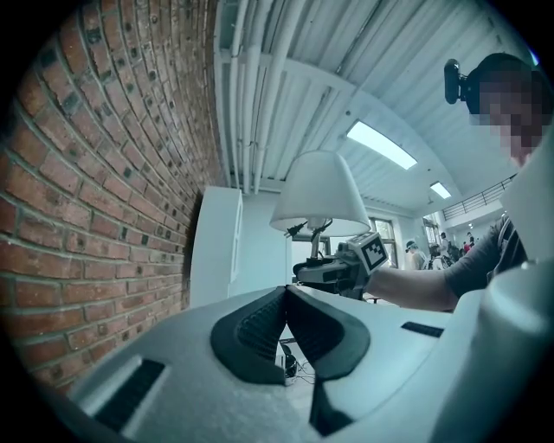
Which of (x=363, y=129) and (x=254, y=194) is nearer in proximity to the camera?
(x=363, y=129)

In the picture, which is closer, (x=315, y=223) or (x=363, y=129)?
(x=315, y=223)

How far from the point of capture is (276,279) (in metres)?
2.010

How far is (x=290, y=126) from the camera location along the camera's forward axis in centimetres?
139.8

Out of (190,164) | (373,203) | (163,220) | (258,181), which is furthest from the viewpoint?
(373,203)

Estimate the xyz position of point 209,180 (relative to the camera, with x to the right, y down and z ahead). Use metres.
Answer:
(-0.647, -0.379, 1.078)

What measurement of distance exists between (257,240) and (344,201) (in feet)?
6.581

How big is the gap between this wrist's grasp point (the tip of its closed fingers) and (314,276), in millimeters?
151

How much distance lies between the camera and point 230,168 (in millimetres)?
1921

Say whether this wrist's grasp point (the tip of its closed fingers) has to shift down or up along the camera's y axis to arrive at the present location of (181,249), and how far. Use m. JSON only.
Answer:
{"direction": "down", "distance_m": 0.117}

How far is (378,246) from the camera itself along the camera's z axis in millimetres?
221

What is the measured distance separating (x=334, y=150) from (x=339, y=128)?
1.243ft

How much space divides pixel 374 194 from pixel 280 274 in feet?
9.494

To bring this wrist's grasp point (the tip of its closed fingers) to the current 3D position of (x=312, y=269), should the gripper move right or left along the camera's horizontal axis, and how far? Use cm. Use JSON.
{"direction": "right", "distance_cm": 5.7}

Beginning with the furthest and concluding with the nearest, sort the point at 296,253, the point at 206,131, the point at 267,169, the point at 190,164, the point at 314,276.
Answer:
the point at 296,253
the point at 267,169
the point at 206,131
the point at 190,164
the point at 314,276

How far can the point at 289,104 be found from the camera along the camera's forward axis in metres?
1.116

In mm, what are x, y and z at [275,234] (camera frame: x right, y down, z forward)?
(-77, 210, 2247)

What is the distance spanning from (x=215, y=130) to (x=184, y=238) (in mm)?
970

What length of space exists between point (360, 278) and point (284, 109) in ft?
5.416

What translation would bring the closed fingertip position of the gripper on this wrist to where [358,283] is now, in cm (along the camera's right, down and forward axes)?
(15.0, 7.1, 11.7)

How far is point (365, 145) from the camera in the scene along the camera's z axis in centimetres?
113.2

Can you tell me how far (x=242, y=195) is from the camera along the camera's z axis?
229.3cm

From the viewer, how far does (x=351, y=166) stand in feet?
6.585

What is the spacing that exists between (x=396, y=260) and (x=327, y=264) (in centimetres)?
465.4

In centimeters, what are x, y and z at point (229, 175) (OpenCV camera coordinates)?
(-77.0, -71.7, 187.0)

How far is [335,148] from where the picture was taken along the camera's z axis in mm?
1671

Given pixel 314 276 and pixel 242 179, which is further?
pixel 242 179
